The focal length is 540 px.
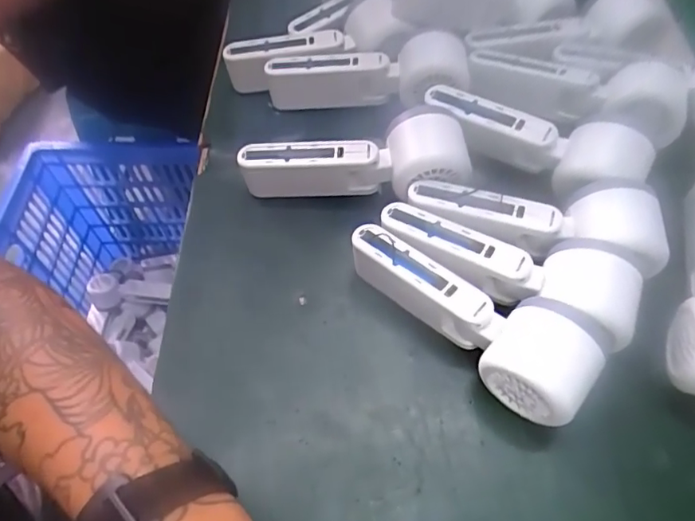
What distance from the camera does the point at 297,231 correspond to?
1.348 feet

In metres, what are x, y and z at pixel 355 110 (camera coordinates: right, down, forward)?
(0.006, -0.128, 0.457)

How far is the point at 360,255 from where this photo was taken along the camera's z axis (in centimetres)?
35.4

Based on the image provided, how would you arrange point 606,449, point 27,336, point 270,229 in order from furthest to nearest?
point 270,229 → point 606,449 → point 27,336

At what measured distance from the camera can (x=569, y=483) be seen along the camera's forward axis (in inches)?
11.96

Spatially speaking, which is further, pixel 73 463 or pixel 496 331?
pixel 496 331

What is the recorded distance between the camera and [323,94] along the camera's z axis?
439 millimetres

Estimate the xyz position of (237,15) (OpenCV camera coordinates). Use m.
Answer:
(-0.127, -0.284, 0.621)

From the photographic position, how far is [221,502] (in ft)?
0.795

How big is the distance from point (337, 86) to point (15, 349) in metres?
0.295

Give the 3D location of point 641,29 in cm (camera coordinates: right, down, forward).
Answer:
(24.4, -19.2, 44.4)

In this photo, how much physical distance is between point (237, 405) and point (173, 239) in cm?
78.3

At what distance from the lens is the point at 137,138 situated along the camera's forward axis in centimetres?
84.8

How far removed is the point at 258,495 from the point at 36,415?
0.410 ft

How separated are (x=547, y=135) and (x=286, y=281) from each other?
21.1cm

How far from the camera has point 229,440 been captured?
1.052ft

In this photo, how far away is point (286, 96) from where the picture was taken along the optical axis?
0.445 metres

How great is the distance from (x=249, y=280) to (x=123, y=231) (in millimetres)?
743

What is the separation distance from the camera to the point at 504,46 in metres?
0.438

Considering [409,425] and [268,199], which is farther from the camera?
[268,199]

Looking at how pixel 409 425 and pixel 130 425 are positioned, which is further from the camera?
pixel 409 425

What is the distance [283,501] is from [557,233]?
0.774ft

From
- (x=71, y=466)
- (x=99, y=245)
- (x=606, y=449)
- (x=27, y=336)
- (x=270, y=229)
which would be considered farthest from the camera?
(x=99, y=245)
